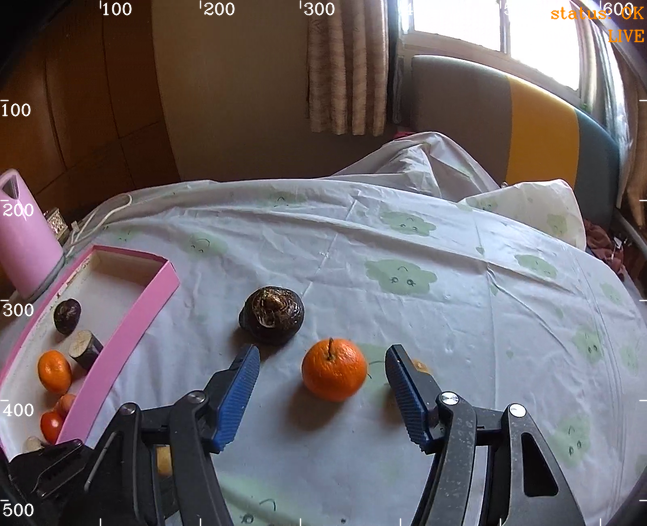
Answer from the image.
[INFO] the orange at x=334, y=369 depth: 13 cm
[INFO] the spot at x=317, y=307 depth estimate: 20 cm
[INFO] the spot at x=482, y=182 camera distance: 51 cm
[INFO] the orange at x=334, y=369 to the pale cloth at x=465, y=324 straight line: 12 cm
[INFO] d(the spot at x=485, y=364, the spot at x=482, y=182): 57 cm
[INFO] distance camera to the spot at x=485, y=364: 15 cm
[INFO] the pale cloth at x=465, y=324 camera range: 18 cm
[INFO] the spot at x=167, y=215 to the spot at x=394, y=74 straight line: 96 cm
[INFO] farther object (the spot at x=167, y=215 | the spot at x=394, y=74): the spot at x=394, y=74
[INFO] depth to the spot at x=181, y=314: 20 cm
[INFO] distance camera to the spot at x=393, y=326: 18 cm
